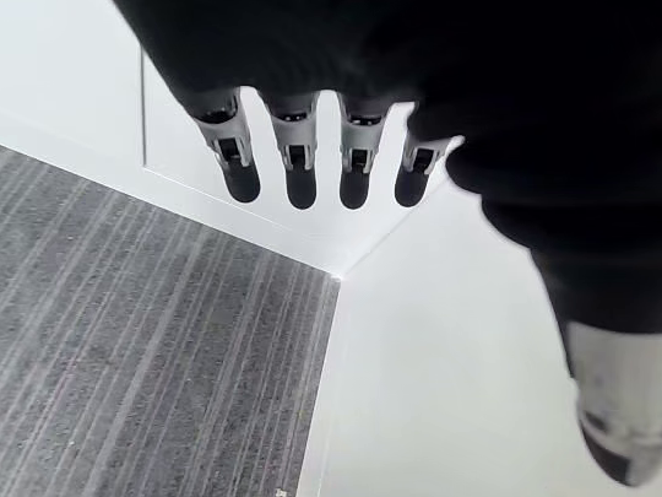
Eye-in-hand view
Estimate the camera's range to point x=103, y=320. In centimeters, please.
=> The depth of point x=103, y=320 is 59.7 cm.
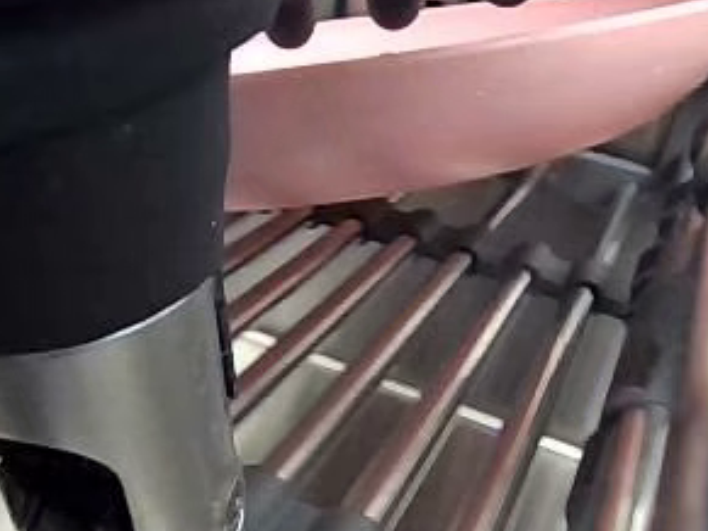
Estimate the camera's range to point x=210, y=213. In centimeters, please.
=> The depth of point x=210, y=213 is 6.8 cm.
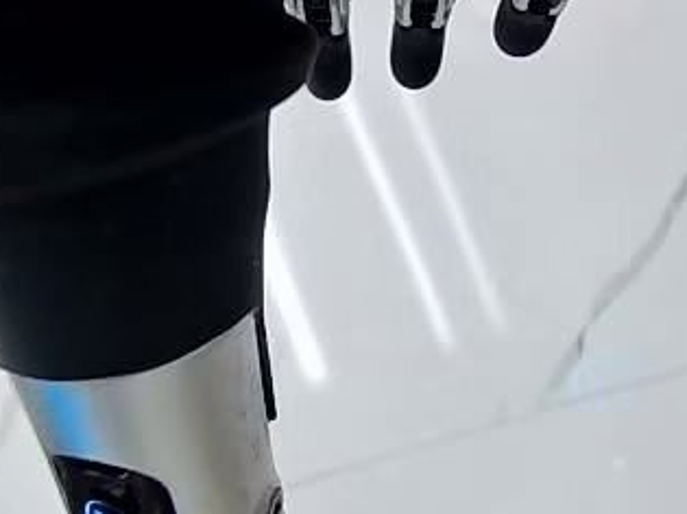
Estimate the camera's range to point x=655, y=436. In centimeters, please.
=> The depth of point x=655, y=436 is 51.1 cm.
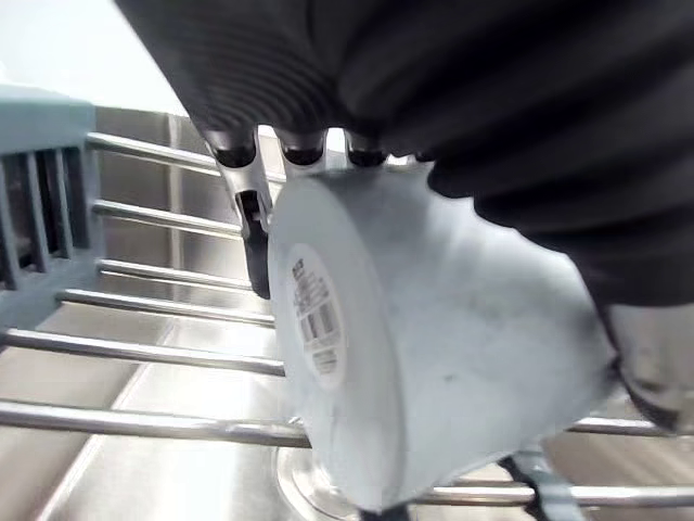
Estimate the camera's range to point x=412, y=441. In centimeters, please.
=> The depth of point x=412, y=441 is 7.1 cm.
